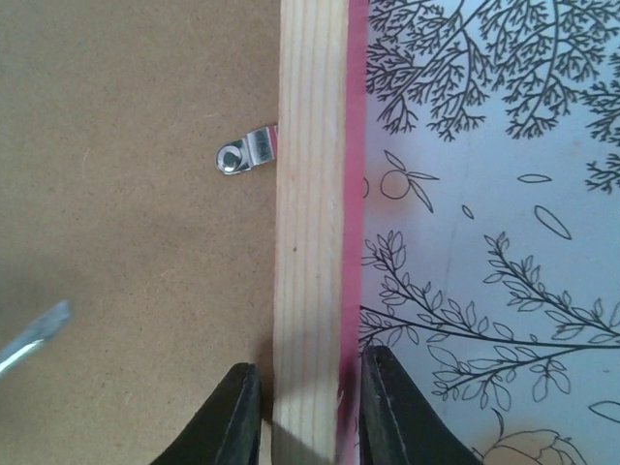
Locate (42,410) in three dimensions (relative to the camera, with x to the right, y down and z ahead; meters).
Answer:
(-0.079, 0.053, 0.117)

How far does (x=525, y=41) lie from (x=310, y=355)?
7.9 centimetres

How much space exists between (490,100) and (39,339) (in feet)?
0.440

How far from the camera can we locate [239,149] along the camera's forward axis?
95 mm

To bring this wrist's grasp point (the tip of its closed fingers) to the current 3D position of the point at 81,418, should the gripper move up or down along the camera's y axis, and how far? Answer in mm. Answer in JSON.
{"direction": "down", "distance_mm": 18}

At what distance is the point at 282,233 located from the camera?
0.085m

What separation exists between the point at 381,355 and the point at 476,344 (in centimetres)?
2.2

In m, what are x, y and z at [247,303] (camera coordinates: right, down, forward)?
(-0.014, 0.016, 0.095)

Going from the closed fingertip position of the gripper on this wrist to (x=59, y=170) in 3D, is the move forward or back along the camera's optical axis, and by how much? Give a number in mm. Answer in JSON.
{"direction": "forward", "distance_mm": 19}

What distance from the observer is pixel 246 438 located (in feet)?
0.259

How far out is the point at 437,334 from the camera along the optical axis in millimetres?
95

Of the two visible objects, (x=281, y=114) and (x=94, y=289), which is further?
(x=94, y=289)

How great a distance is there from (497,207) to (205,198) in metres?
0.065

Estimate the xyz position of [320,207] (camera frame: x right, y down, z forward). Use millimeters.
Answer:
(2, -5, 83)

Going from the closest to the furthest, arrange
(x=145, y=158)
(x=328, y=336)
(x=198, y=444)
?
1. (x=198, y=444)
2. (x=328, y=336)
3. (x=145, y=158)

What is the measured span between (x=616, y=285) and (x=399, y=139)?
52 mm

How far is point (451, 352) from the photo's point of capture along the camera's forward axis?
0.094 meters

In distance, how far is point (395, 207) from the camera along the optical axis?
3.83 inches

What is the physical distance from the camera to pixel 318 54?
0.083 m

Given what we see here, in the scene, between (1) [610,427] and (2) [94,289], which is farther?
(2) [94,289]

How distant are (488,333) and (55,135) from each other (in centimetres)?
12.4

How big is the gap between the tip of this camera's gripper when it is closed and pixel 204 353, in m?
0.023

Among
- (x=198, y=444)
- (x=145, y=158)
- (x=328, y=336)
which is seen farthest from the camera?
(x=145, y=158)

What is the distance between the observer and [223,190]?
97 mm

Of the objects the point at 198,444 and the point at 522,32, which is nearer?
the point at 198,444

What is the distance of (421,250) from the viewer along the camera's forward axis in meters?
0.096

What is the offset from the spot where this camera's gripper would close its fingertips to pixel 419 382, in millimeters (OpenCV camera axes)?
(29, 0, 1)
